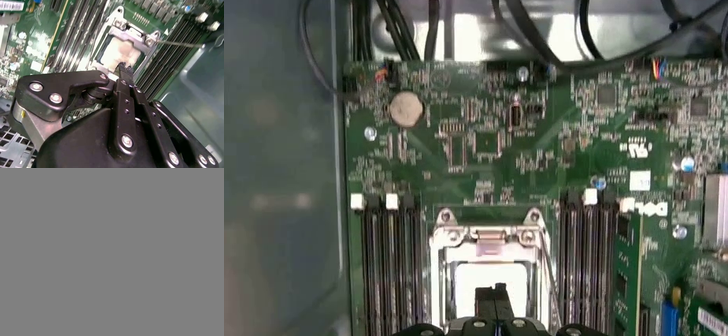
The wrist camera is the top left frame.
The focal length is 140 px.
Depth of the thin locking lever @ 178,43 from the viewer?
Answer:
0.184 m
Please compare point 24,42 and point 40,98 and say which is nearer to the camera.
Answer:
point 40,98
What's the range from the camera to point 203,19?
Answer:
0.156 m
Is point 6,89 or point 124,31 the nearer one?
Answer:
point 124,31
